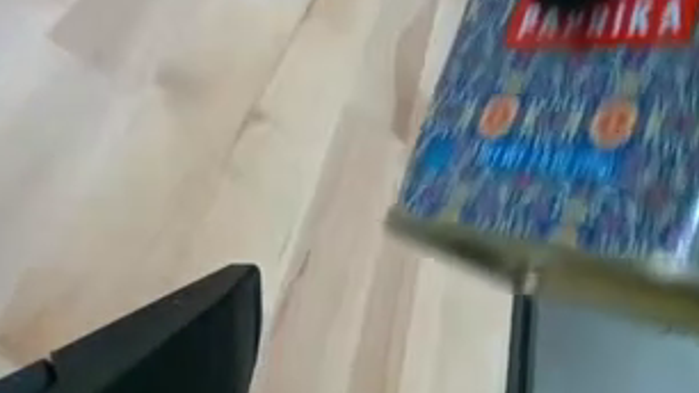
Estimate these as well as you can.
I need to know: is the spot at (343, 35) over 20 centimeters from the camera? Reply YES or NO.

YES

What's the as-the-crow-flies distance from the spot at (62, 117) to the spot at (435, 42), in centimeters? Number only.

26.7

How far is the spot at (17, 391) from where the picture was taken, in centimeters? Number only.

7.3

